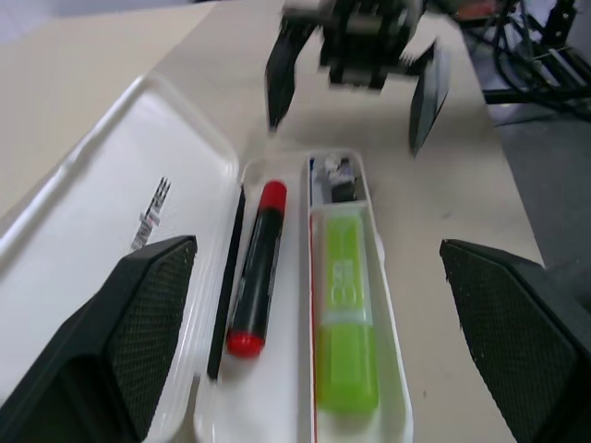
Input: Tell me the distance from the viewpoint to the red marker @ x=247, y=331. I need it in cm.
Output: Relative to the camera, the red marker @ x=247, y=331 sits at a depth of 17.1 centimetres.
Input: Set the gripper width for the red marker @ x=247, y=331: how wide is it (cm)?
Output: The red marker @ x=247, y=331 is approximately 1.7 centimetres in width.
